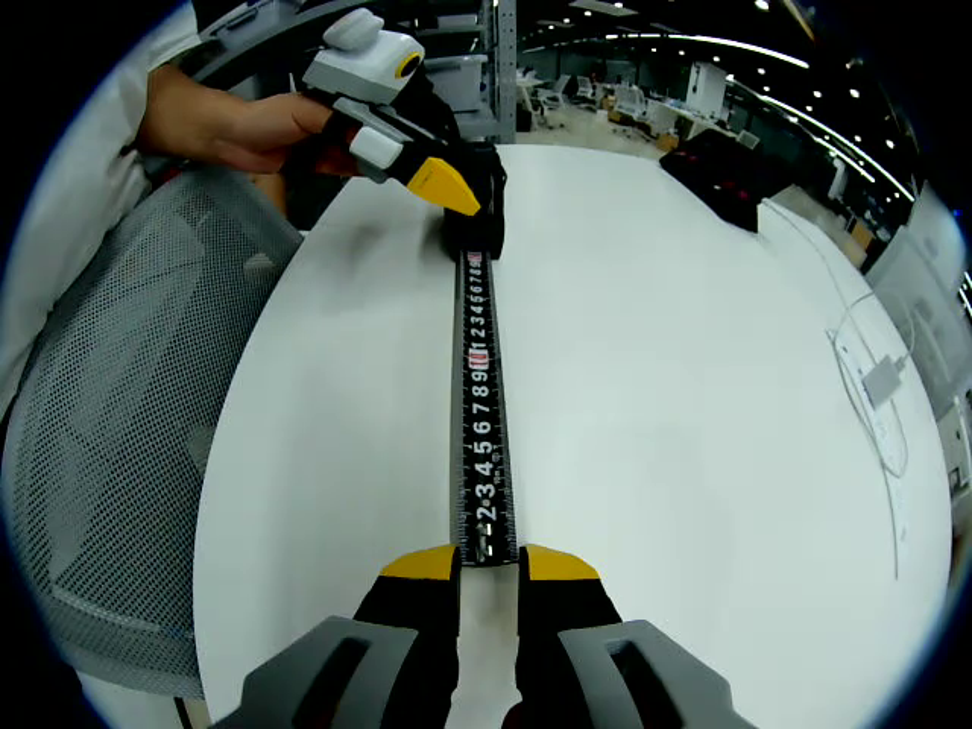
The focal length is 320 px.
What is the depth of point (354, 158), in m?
0.183
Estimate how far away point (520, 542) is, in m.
0.130
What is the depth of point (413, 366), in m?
0.182
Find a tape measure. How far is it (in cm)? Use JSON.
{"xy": [483, 523], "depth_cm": 11.7}
